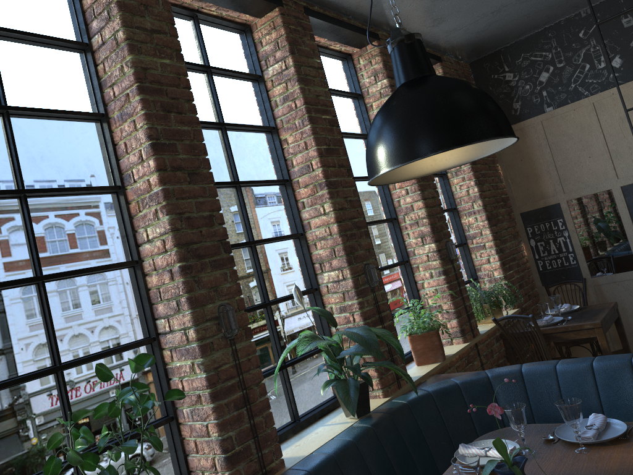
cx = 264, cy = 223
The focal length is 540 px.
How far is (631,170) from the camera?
491 centimetres

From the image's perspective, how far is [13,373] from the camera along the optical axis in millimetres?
1926

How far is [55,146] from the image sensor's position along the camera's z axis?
7.48 feet

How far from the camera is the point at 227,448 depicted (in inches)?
85.2

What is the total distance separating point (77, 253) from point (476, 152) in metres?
1.63

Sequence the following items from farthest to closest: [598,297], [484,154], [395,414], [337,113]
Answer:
[598,297], [337,113], [395,414], [484,154]

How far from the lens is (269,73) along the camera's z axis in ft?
11.1

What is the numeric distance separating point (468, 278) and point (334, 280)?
2358 mm

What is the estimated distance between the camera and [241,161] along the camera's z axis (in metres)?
3.12

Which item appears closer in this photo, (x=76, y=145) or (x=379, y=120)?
(x=379, y=120)

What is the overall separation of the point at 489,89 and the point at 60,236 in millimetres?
4903

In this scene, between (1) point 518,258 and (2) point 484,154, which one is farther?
(1) point 518,258

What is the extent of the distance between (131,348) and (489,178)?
4.24 metres

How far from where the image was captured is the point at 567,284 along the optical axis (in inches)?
205

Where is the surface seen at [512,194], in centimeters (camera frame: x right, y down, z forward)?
(254, -30, 557)

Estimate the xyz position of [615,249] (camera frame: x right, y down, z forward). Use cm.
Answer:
(324, 24, 504)

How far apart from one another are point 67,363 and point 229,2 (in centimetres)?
215

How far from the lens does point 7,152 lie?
83.4 inches

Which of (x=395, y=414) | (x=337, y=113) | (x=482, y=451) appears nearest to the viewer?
(x=482, y=451)

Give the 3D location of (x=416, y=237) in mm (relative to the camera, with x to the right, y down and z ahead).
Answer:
(1161, 110, 4155)

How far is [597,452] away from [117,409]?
5.97 ft

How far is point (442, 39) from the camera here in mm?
4920

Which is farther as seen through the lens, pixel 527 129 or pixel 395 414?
pixel 527 129
